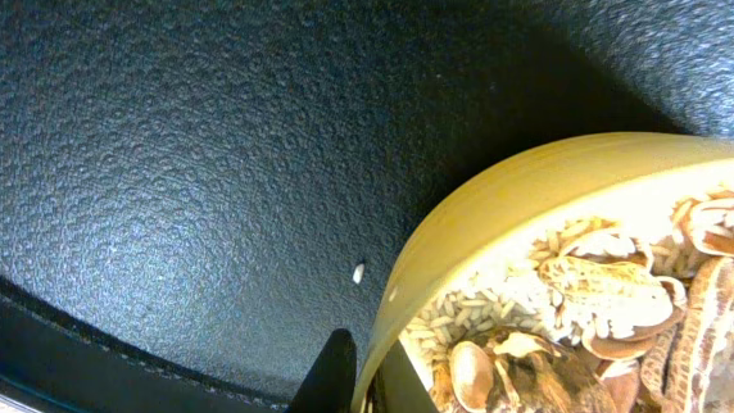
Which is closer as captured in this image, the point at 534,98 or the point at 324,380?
the point at 324,380

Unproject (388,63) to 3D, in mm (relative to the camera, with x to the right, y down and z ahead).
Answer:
(5, -32, 92)

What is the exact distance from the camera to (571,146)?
0.301 feet

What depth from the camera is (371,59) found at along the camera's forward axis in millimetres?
92

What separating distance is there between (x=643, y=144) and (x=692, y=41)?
0.024 metres

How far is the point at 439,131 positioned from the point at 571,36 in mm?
34

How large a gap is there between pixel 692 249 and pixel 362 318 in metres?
0.089

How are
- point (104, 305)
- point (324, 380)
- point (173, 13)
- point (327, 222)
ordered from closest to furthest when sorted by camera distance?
point (324, 380)
point (173, 13)
point (327, 222)
point (104, 305)

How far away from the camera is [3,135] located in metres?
0.108

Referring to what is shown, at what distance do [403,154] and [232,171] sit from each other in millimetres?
45

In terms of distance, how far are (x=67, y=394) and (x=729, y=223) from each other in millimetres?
199

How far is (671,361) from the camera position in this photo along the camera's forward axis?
10.6 cm

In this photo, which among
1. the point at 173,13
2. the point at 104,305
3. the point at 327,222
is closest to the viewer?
the point at 173,13

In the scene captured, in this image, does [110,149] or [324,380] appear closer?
[324,380]

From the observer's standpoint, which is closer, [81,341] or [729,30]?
[729,30]

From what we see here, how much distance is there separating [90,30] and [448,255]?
0.311ft

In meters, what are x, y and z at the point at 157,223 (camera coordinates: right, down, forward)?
(-0.061, 0.005, 0.119)

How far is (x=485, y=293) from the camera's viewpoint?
105 millimetres

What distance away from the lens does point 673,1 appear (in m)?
0.082

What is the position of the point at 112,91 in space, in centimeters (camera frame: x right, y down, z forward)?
(-6.3, -2.8, 10.0)

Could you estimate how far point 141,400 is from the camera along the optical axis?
0.145 metres

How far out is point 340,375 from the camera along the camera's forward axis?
72 millimetres

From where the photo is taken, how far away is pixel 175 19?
9.1 cm
